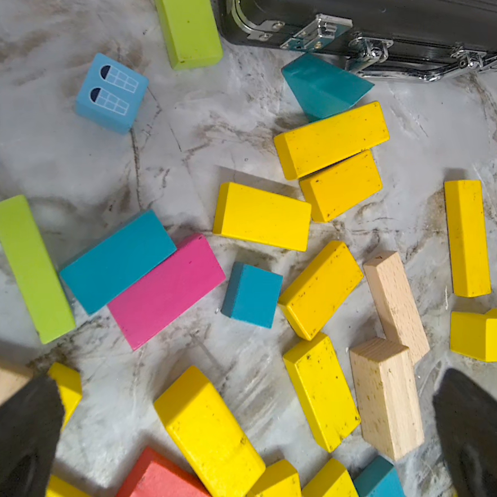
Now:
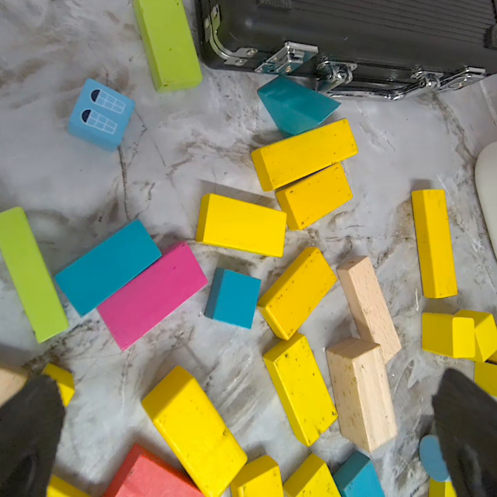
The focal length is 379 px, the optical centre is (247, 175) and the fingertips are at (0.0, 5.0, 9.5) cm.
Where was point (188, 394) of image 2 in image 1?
[204, 400]
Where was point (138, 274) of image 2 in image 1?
[151, 268]
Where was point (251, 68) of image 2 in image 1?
[276, 44]
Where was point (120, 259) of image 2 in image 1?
[132, 251]
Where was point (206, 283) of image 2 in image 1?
[224, 278]
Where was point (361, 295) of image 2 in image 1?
[388, 293]
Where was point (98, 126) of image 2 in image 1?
[109, 107]
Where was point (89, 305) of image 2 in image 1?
[98, 301]
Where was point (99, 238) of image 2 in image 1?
[109, 229]
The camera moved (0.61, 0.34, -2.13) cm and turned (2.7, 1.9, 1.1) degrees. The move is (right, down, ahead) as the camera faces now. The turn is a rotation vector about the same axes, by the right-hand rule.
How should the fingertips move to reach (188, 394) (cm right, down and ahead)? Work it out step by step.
Same point in image 1: (204, 400)
Lens distortion: small
Without the rotation = (204, 400) rotated by (-2.7, -1.9, -1.1) degrees = (194, 427)
Shift in y = 427 − 394 = 33 px
Pixels from centre = 427 − 175 = 252 px
Depth = (focal length × move down − pixels from centre × move ahead) / shift = (379 × 0.34 − 252 × (-2.13)) / 33 = (128.86 − (-536.76)) / 33 = 665.62 / 33 = 20.2 cm
Right of the camera ≈ -3.1 cm
Down from the camera ≈ 10.9 cm
From the fingertips = (right, down, depth) − fingertips = (-3.1, 10.9, 20.2) − (0.0, 5.0, 9.5) = (-3.1, 5.9, 10.7) cm
Between the fingers? no
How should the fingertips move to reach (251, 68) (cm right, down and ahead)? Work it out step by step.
Same point in image 1: (276, 44)
Lens distortion: small
Without the rotation = (276, 44) rotated by (-2.7, -1.9, -1.1) degrees = (261, 64)
Shift in x = 261 − 251 = 10 px
Pixels from centre = 261 − 247 = 14 px
Depth = (focal length × move right − pixels from centre × move ahead) / shift = (379 × 0.61 − 14 × (-2.13)) / 10 = (231.19 − (-29.82)) / 10 = 261.01 / 10 = 26.1 cm
Right of the camera ≈ 0.3 cm
Down from the camera ≈ -6.9 cm
From the fingertips = (right, down, depth) − fingertips = (0.3, -6.9, 26.1) − (0.0, 5.0, 9.5) = (0.3, -11.9, 16.6) cm
Between the fingers? no
